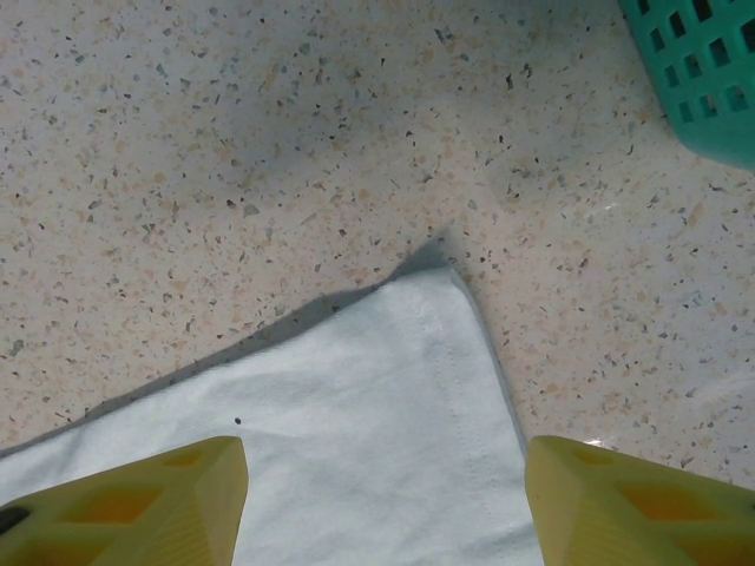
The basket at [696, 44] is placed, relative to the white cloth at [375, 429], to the right in this shot.
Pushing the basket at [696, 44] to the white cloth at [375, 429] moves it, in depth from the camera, farther
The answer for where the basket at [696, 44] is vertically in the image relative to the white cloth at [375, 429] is up.
